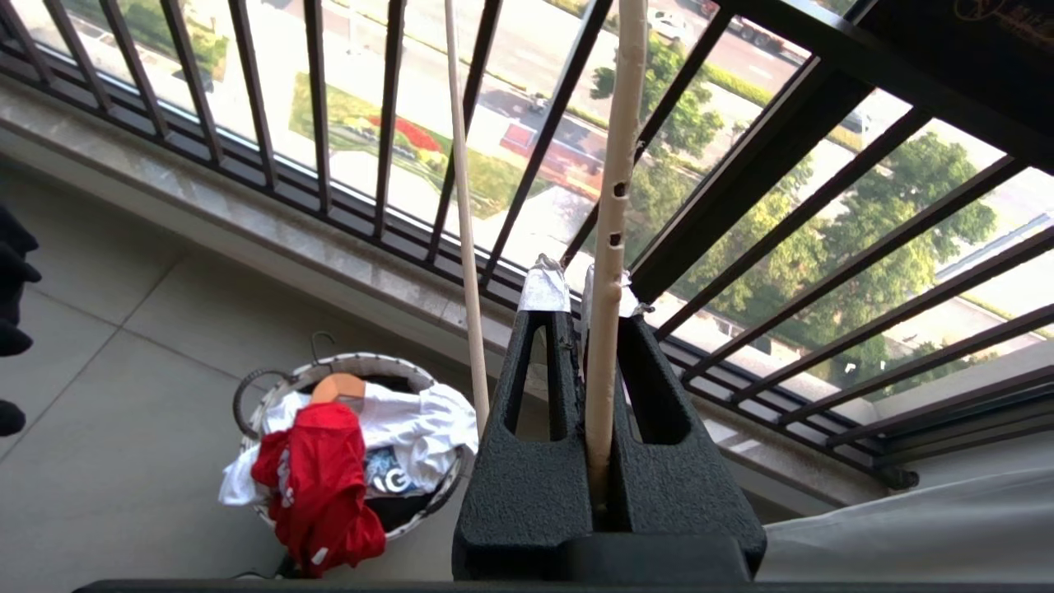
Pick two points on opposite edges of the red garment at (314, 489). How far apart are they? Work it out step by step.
Physical span ≈ 16.0 cm
Edge pixels: (271, 500), (363, 479)
Span in the image = sqrt((363 - 271)^2 + (500 - 479)^2) = 94 px
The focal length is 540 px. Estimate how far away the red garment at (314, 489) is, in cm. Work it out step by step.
Depth = focal length * physical span / span in the image = 540 * 16.0 / 94 = 91.9 cm
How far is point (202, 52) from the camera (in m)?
0.929
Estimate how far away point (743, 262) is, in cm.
88.0
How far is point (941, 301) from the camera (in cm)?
81.3
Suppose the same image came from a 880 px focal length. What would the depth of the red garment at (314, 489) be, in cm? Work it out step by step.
Depth = focal length * physical span / span in the image = 880 * 16.0 / 94 = 149.8 cm
